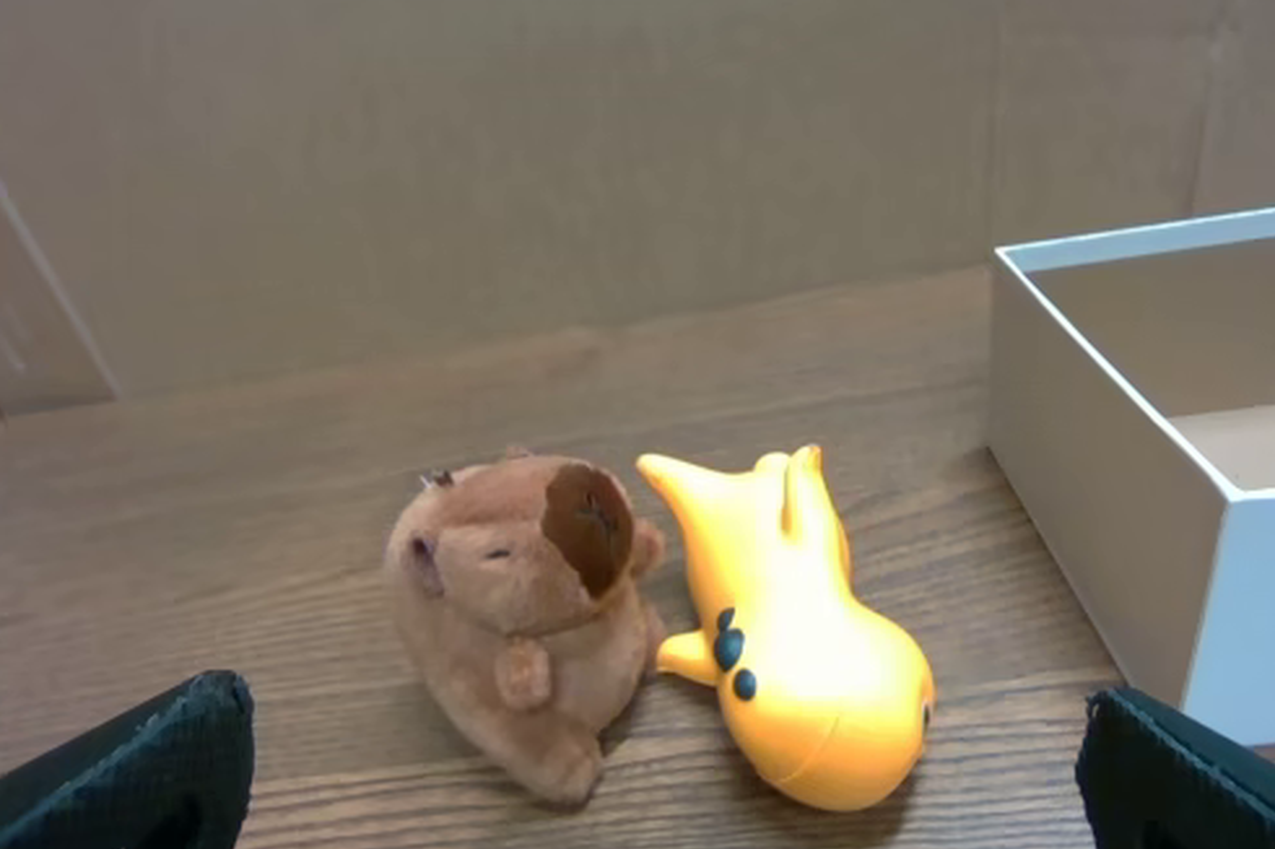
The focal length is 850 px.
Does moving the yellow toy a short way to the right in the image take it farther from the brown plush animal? yes
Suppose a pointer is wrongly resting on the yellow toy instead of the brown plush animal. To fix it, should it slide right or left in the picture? left
